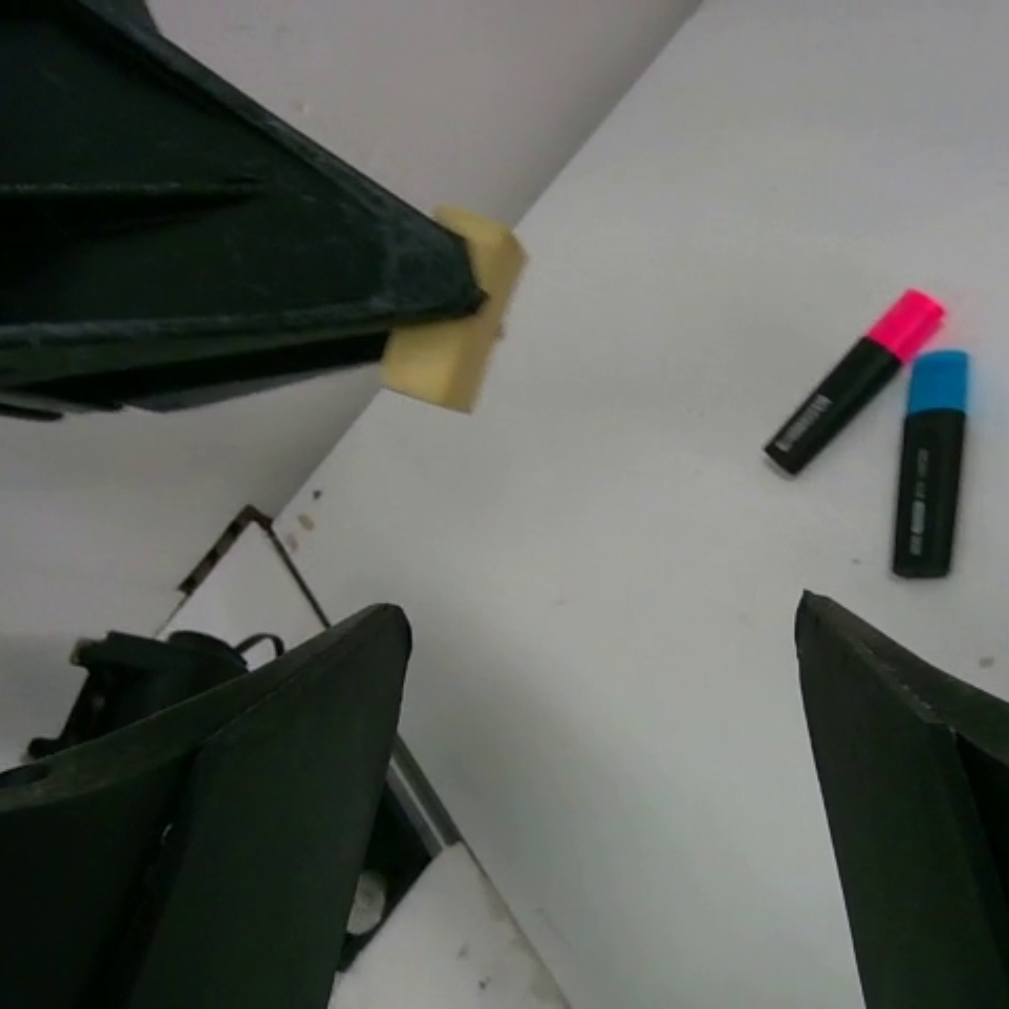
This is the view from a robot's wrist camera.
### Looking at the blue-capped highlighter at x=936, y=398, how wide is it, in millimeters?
24

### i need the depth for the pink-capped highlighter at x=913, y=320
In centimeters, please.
38.5

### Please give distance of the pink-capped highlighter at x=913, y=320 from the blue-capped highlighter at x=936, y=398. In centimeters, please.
5.0

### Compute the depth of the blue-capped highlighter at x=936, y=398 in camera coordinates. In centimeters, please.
35.5

